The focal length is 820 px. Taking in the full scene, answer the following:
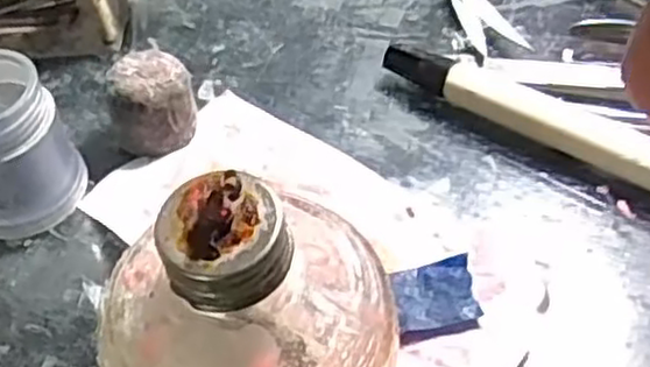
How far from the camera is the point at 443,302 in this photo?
0.245m

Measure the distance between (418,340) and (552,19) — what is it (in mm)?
164

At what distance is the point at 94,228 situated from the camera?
0.271 metres

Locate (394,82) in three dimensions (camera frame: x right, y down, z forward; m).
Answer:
(0.026, -0.039, 0.315)

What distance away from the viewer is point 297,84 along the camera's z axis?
32.0 centimetres

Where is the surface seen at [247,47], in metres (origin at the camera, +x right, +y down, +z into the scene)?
(-0.032, -0.056, 0.333)

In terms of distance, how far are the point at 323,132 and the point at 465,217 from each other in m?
0.065

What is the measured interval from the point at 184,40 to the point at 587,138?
0.531 feet

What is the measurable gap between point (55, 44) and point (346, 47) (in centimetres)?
12.0

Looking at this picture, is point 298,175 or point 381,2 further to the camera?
point 381,2

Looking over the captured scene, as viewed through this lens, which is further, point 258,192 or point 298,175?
point 298,175

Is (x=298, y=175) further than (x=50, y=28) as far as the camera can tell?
No

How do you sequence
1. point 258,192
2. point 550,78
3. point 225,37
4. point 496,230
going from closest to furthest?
1. point 258,192
2. point 496,230
3. point 550,78
4. point 225,37

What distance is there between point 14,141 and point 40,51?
0.312ft

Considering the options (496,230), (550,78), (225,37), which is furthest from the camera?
(225,37)

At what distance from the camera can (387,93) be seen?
313 millimetres

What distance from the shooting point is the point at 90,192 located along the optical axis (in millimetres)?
281

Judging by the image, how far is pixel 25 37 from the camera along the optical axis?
12.77 inches

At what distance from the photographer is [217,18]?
34.7cm

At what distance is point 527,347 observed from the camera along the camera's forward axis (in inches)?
9.36

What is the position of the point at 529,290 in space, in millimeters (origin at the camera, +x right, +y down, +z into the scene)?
(59, 31, 245)

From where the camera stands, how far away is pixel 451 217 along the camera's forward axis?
266mm
